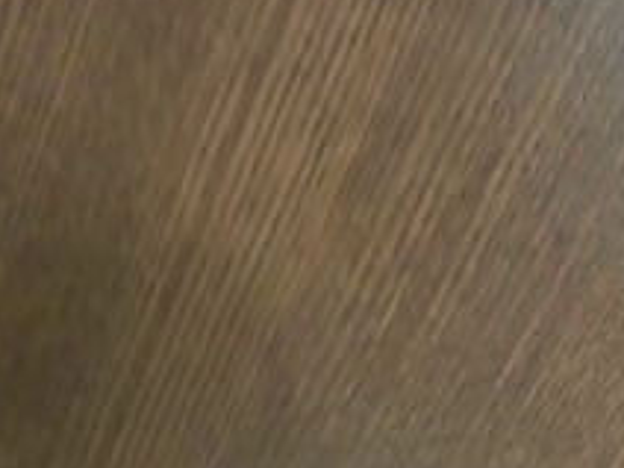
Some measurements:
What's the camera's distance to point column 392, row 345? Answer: Roughly 206 millimeters.
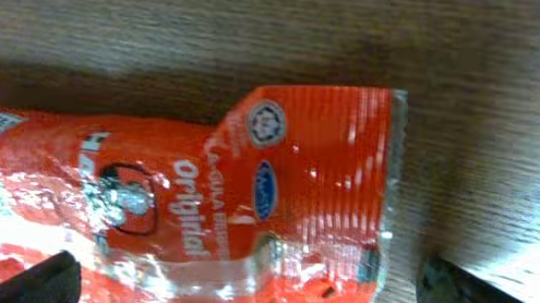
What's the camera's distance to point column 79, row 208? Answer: Roughly 90 millimeters.
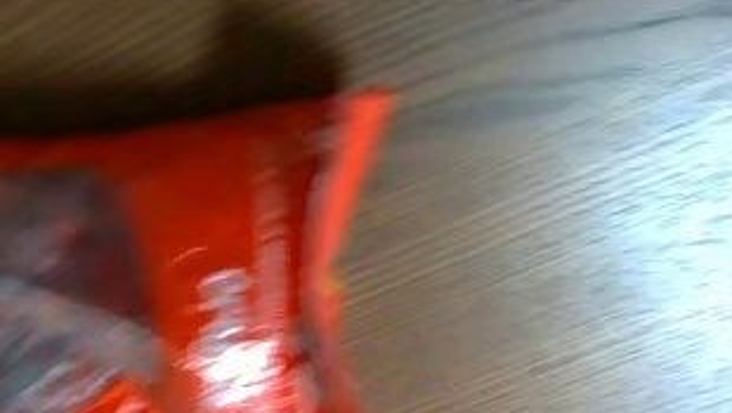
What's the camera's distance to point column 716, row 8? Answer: Roughly 180 millimeters.
